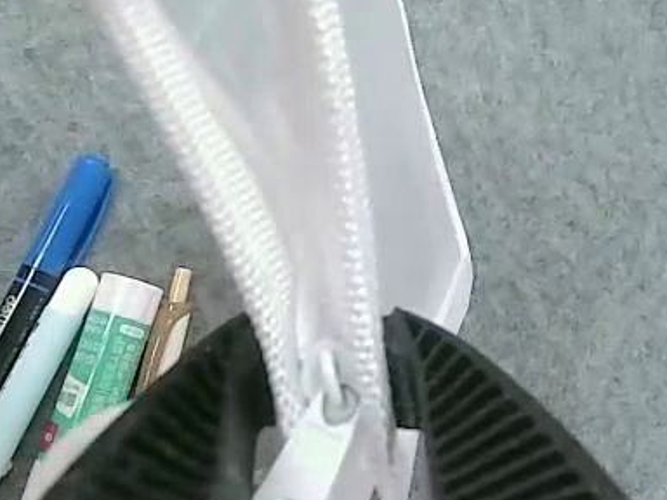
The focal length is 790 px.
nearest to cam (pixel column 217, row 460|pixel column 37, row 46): Pixel column 217, row 460
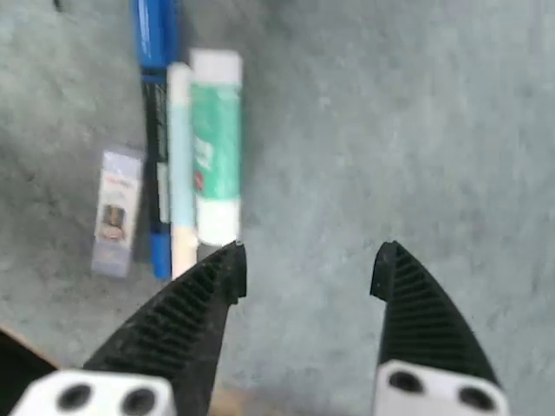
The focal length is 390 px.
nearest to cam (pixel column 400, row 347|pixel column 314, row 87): Pixel column 400, row 347
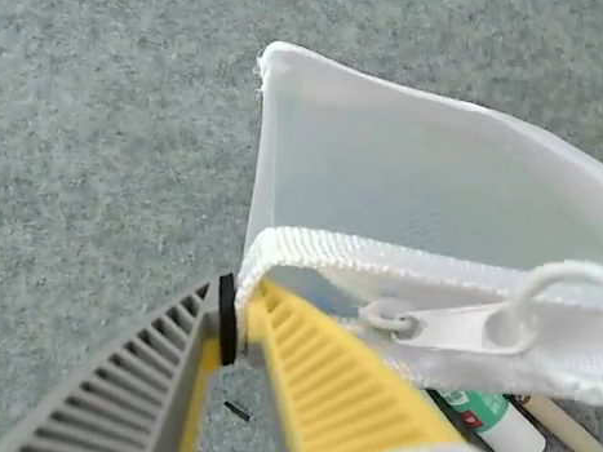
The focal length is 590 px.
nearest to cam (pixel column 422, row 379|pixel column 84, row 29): Pixel column 422, row 379
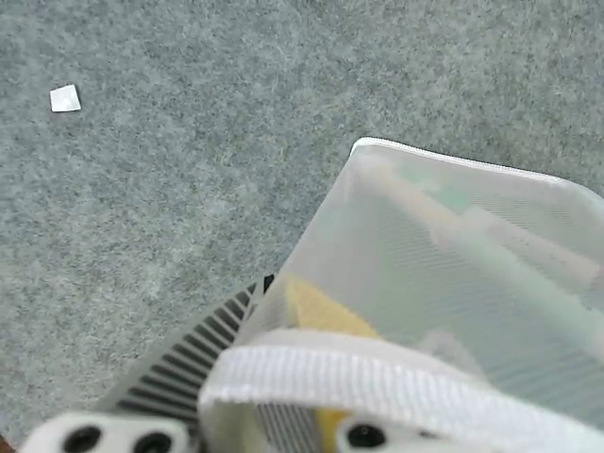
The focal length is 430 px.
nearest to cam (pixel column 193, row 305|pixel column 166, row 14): Pixel column 166, row 14
